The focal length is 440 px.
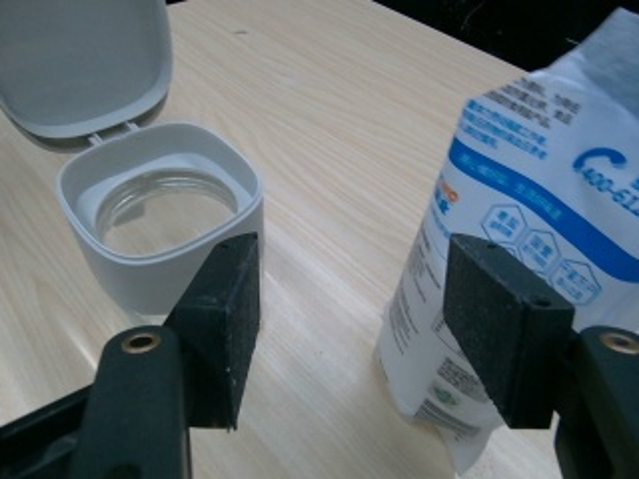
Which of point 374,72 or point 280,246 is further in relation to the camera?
point 374,72

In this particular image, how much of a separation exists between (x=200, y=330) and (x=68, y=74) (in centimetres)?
16.1

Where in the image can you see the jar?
(158,214)

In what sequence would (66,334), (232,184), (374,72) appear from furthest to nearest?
(374,72) → (66,334) → (232,184)

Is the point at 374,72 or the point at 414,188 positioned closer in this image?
the point at 414,188

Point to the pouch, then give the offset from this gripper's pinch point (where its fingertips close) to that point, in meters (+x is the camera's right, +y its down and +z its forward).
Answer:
[554, 200], offset (0.056, -0.017, 0.005)

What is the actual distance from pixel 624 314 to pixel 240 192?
0.482ft

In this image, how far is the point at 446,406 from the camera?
0.18 meters

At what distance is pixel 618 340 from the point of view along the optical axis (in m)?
0.07

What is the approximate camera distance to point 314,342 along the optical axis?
0.25 metres

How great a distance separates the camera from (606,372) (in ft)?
0.21

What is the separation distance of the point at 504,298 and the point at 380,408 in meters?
0.17

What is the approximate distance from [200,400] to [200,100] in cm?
37.4

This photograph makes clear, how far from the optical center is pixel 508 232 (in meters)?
0.13

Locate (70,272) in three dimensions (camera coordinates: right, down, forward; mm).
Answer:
(-153, 20, 264)

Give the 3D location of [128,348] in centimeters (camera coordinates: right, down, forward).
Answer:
(-2.9, 1.7, 6.6)

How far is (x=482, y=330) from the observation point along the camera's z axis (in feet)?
0.30

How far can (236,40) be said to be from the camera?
0.49m

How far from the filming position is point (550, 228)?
11.9 centimetres
